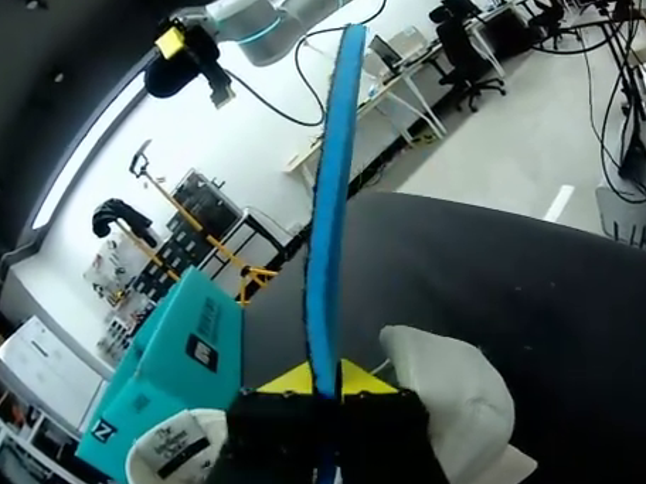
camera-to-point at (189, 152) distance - 2.73 metres
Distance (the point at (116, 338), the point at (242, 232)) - 1.94 metres
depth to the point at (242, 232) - 3.06 metres
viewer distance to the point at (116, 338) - 2.66 metres
